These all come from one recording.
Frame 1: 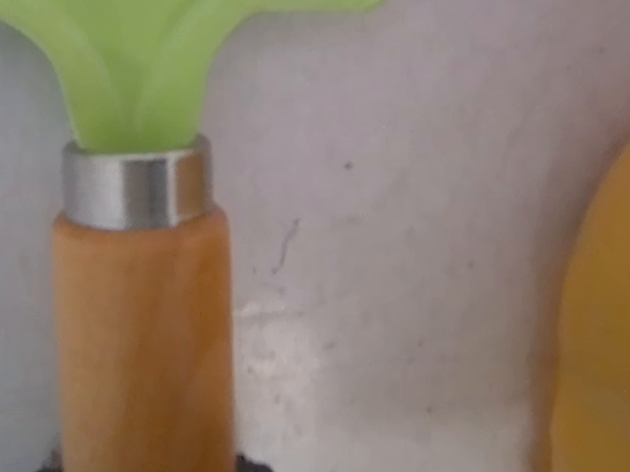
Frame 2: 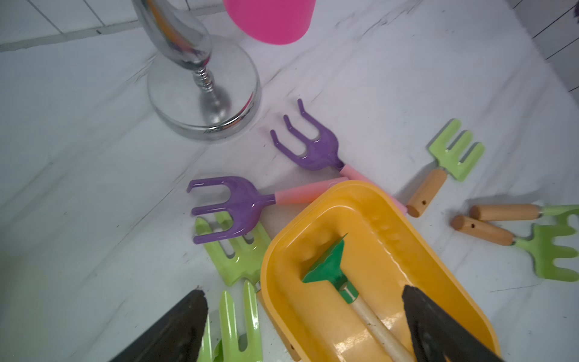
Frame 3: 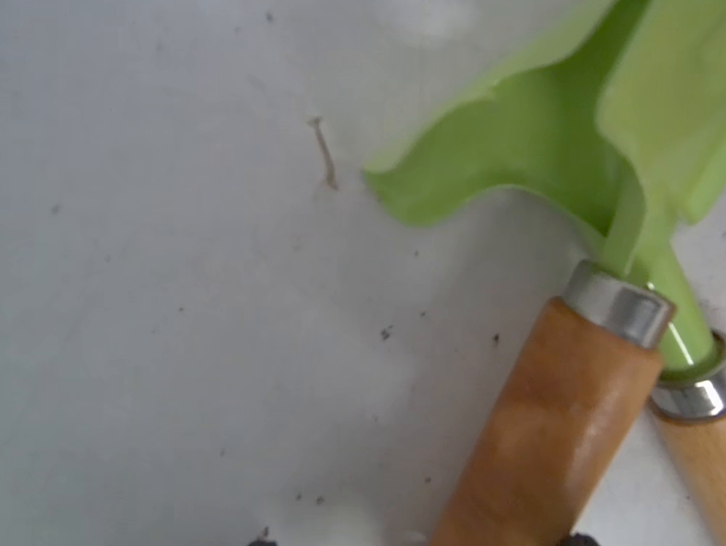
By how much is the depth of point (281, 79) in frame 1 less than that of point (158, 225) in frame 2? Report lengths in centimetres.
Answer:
16 cm
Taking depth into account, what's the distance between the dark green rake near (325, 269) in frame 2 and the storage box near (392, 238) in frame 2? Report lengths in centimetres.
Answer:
9 cm
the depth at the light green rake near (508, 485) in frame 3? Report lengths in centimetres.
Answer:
8 cm
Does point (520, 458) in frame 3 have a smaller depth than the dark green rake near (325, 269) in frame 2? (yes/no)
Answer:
yes
